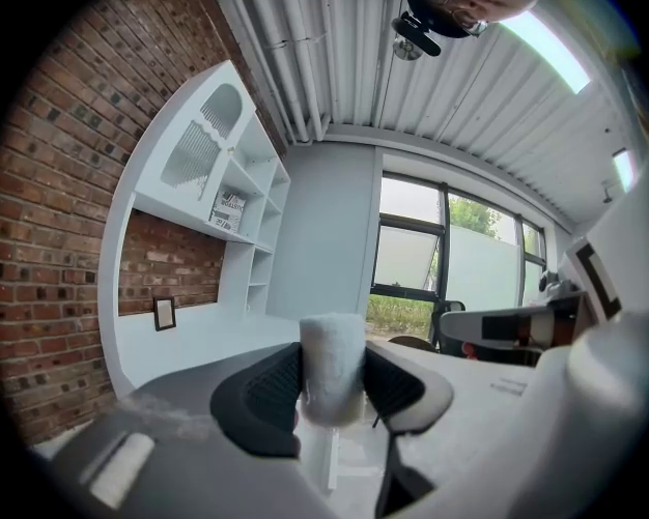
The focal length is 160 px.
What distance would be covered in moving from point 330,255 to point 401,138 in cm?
156.6

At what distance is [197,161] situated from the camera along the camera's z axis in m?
0.40

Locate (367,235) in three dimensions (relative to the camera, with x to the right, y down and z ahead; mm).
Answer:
(402, -224, 1428)

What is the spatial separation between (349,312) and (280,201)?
1.12 m

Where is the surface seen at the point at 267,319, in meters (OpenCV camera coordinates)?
(-0.403, 0.429, 1.041)

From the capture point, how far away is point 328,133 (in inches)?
59.27

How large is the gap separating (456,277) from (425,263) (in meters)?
0.46

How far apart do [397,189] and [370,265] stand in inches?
45.31

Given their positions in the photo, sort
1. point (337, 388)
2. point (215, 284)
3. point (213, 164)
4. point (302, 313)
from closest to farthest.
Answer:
point (337, 388) → point (213, 164) → point (215, 284) → point (302, 313)

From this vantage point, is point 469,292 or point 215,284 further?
point 469,292

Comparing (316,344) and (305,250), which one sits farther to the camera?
(305,250)

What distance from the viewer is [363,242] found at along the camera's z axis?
1.42 metres

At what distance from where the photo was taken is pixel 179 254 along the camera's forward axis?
65.8 cm

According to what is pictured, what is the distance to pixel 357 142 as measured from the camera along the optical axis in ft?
5.07

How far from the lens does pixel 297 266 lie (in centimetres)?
142.3

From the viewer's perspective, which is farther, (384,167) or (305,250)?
(384,167)

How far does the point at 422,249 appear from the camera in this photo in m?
1.71

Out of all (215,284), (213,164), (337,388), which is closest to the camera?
(337,388)

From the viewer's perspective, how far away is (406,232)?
1738 mm

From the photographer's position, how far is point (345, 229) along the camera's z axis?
1.44 meters

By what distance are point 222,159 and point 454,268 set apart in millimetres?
2340

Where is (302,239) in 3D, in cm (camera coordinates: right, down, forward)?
(-20.8, -18.5, 145.1)

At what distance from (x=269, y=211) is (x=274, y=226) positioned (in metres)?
0.13
